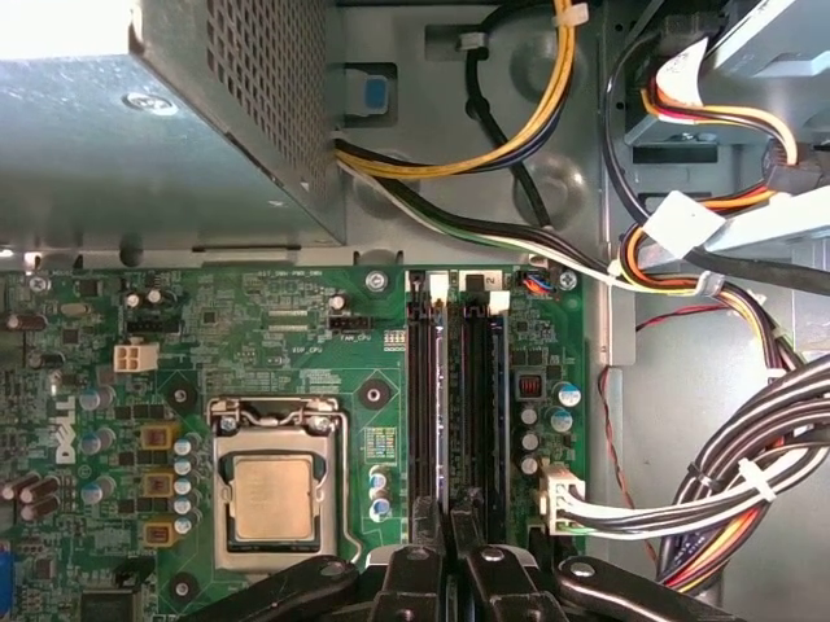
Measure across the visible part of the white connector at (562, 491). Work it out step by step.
Actual size ≈ 2.3 cm
Edge pixels: (557, 533), (565, 467)
Size in the image = √((565 - 557)² + (533 - 467)²) = 66 px
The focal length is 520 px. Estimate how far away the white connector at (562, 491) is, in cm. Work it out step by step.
Depth = focal length × actual size / size in the image = 520 × 2.3 / 66 = 18.1 cm
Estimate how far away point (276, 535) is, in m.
0.193
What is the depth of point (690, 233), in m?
0.125
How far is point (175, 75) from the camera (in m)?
0.066
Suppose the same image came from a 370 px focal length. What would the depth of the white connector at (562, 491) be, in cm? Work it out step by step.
Depth = focal length × actual size / size in the image = 370 × 2.3 / 66 = 12.9 cm
